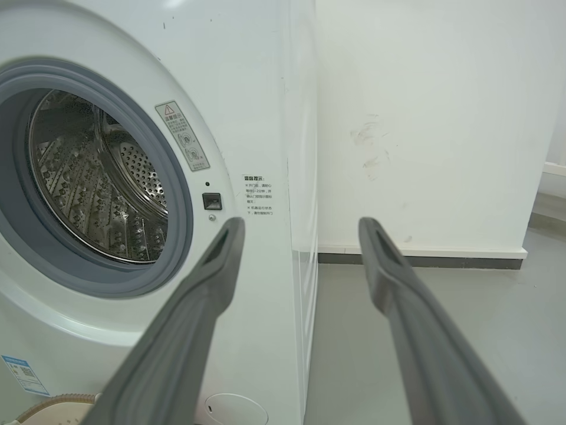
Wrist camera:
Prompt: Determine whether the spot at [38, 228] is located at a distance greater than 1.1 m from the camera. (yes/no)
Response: No

